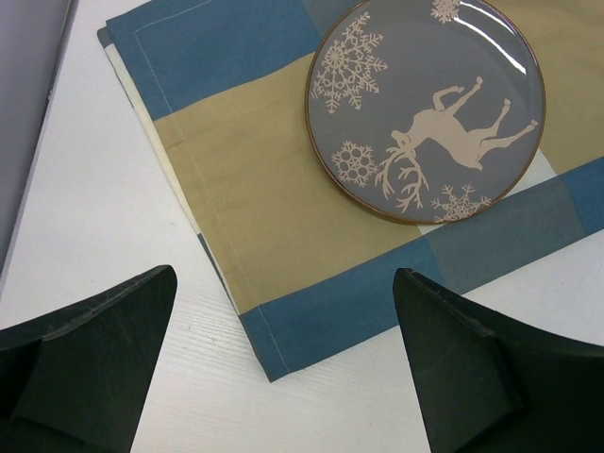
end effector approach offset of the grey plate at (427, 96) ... 9.0 in
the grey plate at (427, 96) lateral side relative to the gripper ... right
